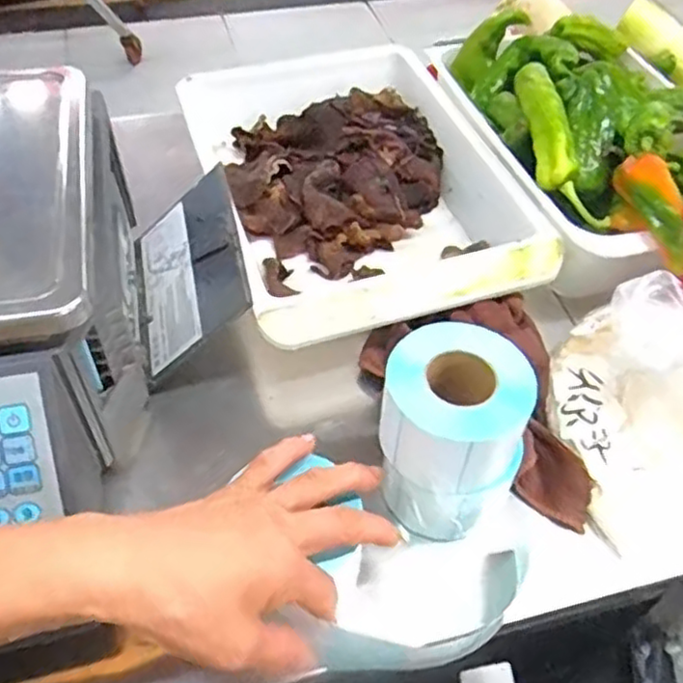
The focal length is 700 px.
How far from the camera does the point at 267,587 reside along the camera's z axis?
326mm

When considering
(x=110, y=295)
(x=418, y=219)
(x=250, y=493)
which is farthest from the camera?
(x=418, y=219)

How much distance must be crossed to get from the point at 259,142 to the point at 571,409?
0.419 m

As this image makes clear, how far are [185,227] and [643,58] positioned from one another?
50.7 cm

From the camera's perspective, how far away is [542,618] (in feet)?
1.437

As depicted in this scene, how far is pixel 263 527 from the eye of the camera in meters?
0.340

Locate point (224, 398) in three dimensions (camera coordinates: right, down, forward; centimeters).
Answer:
(-9.2, 4.5, 54.4)

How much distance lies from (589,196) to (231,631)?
1.518 feet

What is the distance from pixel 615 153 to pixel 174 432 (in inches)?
17.00

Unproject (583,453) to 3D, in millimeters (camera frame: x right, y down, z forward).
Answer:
(167, 77, 481)

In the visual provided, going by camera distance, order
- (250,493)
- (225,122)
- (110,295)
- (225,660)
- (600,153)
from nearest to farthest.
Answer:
(225,660) < (250,493) < (110,295) < (600,153) < (225,122)

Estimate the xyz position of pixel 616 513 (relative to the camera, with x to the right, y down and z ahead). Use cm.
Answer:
(18.3, 11.4, 46.3)

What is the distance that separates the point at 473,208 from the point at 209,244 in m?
0.259

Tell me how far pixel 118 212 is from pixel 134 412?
0.614ft

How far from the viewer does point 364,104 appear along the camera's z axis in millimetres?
720

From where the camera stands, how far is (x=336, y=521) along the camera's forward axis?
1.227ft

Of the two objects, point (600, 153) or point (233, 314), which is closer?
point (233, 314)

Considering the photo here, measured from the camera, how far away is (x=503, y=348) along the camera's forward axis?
1.325 feet

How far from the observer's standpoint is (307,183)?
2.168ft

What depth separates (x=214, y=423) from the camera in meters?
0.542

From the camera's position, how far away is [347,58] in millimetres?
761

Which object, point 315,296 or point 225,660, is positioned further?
point 315,296

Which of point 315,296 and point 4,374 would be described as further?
point 315,296
